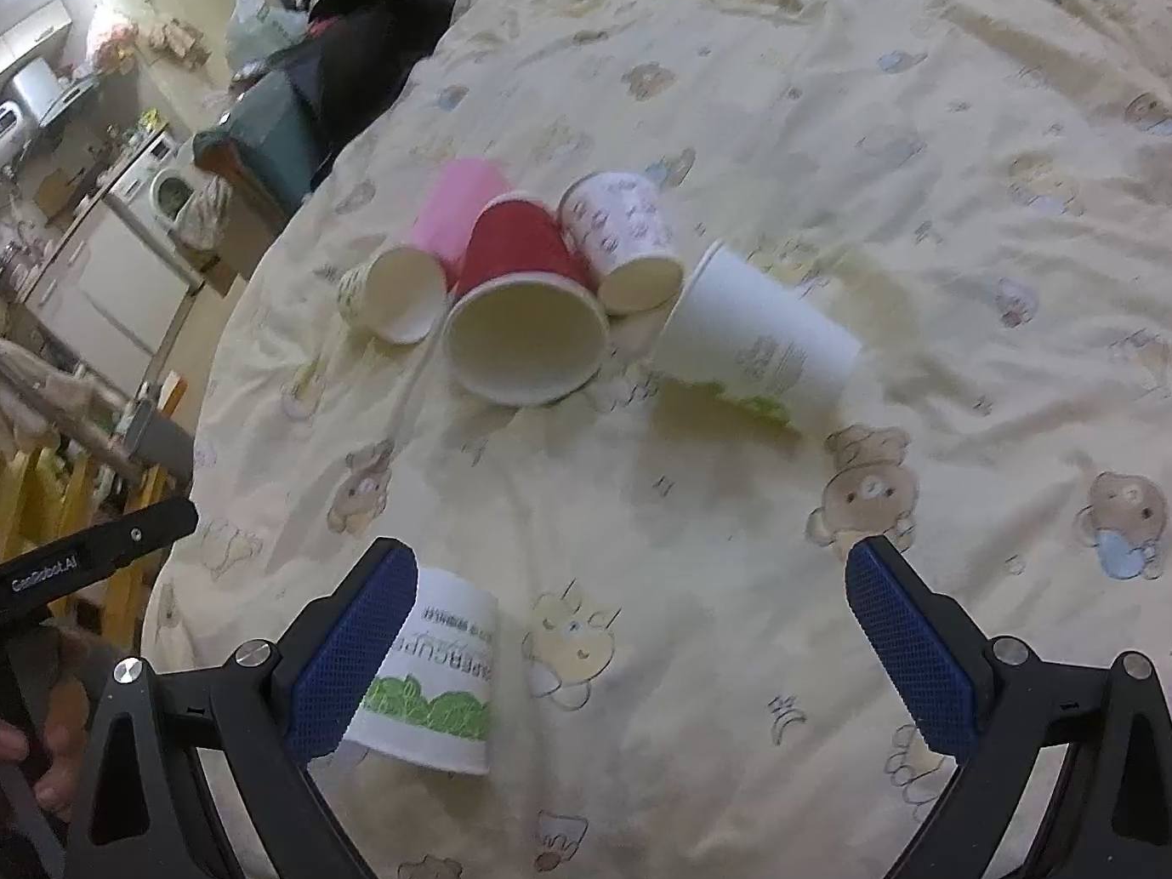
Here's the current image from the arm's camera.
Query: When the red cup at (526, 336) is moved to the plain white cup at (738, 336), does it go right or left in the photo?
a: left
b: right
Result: b
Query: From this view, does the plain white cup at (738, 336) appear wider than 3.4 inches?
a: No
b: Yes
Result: a
